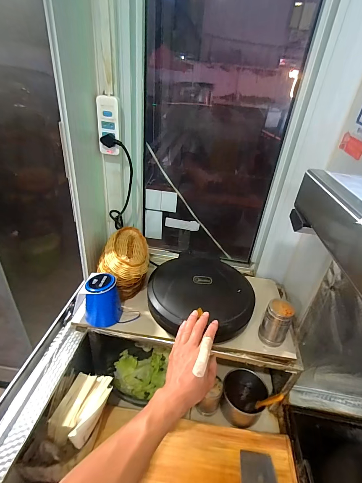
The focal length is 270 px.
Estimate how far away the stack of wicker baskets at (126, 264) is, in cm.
78.5
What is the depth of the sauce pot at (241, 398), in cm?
76.8
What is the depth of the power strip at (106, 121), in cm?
68.6
